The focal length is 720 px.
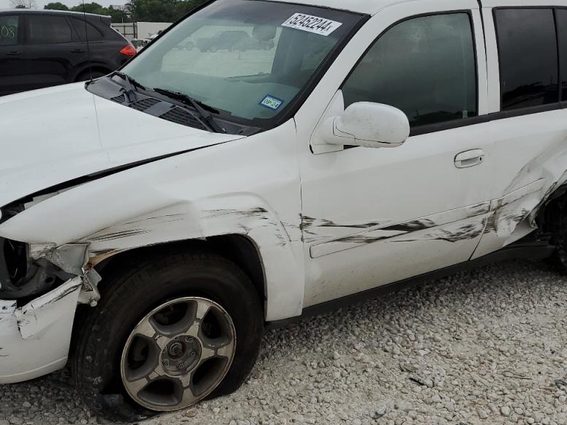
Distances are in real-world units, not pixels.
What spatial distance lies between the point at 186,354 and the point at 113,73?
74.3 inches

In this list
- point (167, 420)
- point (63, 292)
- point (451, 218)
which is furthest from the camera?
point (451, 218)

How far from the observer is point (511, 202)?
388cm

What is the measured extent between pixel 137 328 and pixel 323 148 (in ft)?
3.50

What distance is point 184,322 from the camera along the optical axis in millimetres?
2880

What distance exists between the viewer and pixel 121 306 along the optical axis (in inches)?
105

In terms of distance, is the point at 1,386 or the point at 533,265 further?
the point at 533,265

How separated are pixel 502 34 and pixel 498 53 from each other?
0.12 metres

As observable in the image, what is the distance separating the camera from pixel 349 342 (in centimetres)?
375

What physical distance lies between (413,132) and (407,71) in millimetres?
288

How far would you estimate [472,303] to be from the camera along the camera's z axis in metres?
4.31

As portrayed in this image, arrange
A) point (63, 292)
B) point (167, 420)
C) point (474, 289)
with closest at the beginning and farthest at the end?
point (63, 292), point (167, 420), point (474, 289)

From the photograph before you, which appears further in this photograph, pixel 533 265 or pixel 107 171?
pixel 533 265

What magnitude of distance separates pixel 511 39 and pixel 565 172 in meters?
0.85

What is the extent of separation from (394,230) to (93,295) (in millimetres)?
1463

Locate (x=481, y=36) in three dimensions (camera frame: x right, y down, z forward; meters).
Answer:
(1.00, -0.90, 3.68)

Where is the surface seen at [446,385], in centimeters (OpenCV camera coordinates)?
(77, 81, 341)

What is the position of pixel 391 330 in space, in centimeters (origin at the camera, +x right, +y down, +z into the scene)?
(58, 63, 390)

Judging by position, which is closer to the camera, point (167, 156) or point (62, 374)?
point (167, 156)

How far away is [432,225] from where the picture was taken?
3.54 m

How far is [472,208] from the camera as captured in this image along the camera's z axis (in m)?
3.68

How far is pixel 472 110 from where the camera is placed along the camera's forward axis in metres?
3.62

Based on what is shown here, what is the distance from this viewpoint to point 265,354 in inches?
142
